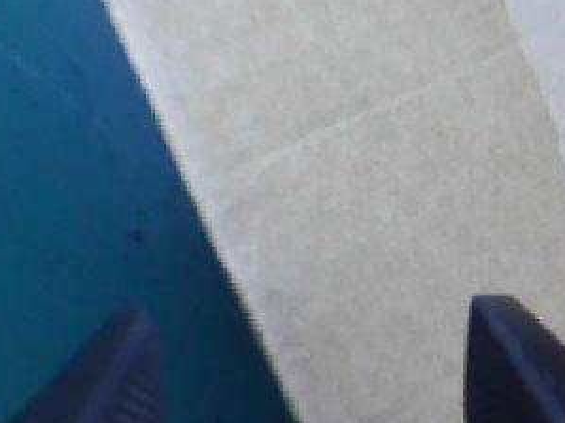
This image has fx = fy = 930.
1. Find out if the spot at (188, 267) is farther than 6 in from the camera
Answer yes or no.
yes
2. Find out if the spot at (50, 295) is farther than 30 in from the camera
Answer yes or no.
no
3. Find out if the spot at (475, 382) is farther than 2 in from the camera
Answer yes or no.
yes
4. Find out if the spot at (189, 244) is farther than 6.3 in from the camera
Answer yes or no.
yes
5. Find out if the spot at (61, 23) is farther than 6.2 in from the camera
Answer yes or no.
yes
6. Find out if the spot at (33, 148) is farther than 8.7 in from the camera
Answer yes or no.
yes
